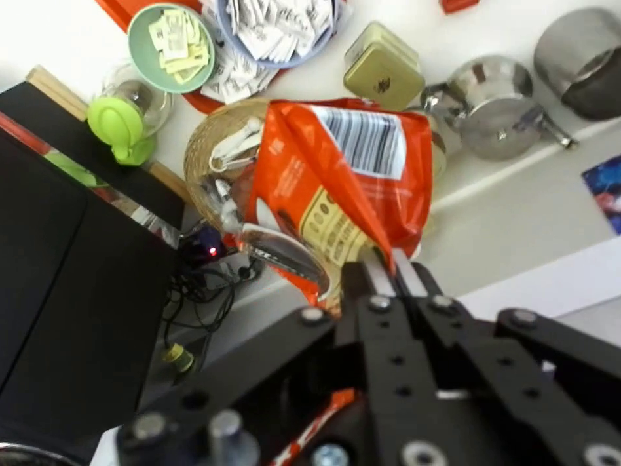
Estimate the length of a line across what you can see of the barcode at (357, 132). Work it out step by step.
Actual span ≈ 2.2 cm
Endpoints: (353, 169), (360, 111)
Span in the image = sqrt((360 - 353)^2 + (169 - 111)^2) = 58 px
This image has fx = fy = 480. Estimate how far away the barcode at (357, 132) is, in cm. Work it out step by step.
Distance = focal length * actual span / span in the image = 480 * 2.2 / 58 = 18.2 cm
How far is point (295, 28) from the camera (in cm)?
59.4
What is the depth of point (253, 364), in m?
0.103
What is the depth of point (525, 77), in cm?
64.4
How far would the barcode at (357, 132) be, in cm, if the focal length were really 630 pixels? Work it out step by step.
Distance = focal length * actual span / span in the image = 630 * 2.2 / 58 = 23.9 cm
